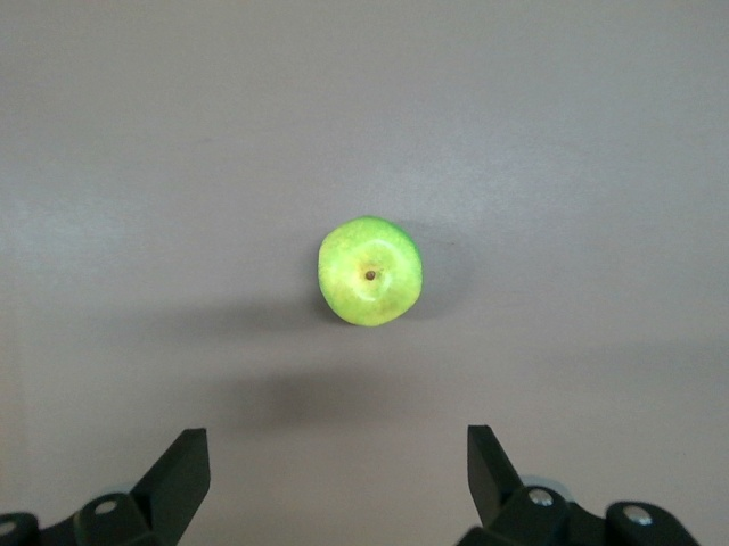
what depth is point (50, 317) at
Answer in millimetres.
Around 375 mm.
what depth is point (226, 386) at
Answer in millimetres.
Around 373 mm.
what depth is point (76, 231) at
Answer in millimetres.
Around 369 mm.
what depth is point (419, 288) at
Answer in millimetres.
Around 307 mm.
